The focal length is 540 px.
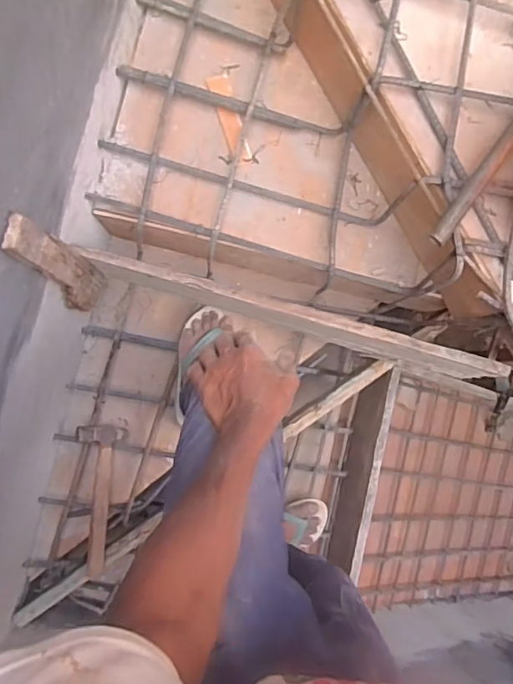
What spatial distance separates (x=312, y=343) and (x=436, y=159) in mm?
457

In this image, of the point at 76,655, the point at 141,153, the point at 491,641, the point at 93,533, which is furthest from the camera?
the point at 491,641

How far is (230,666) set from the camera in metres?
0.503

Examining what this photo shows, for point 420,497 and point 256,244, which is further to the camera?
point 420,497

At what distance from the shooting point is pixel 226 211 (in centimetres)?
103.2

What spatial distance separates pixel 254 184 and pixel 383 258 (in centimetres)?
28.5

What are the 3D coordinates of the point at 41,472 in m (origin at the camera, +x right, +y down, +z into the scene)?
(-0.439, 0.267, 1.107)

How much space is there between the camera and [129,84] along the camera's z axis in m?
0.996

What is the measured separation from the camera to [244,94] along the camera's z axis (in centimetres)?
104.0

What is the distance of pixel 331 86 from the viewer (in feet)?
3.383

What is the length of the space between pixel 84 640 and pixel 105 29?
2.894 feet

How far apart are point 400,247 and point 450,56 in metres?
0.325

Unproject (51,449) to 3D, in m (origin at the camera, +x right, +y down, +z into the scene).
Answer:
(-0.423, 0.222, 1.120)

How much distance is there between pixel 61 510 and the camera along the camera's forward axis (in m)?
1.188

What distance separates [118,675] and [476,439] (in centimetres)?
183.0

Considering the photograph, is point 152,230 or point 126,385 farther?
point 126,385

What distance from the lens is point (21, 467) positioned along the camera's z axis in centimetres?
97.0

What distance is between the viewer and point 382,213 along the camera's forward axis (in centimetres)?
103.9

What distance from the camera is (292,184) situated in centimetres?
104.7

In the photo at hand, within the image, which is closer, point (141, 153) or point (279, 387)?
point (279, 387)

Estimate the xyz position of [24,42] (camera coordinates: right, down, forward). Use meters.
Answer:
(-0.265, -0.343, 0.621)

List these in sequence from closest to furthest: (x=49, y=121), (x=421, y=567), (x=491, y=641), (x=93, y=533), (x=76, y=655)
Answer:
(x=76, y=655)
(x=49, y=121)
(x=93, y=533)
(x=491, y=641)
(x=421, y=567)

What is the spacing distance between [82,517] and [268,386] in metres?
0.757
